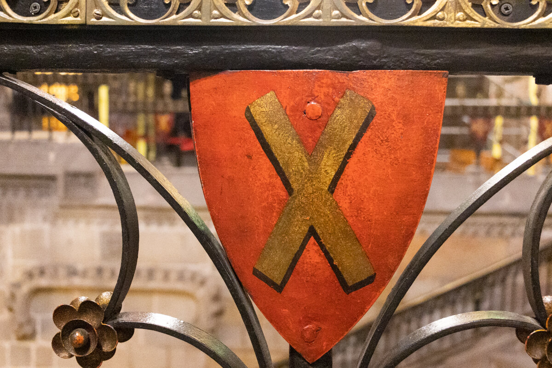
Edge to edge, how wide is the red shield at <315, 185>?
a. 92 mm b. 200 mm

b.

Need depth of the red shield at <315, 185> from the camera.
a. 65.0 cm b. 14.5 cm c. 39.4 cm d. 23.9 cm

c.

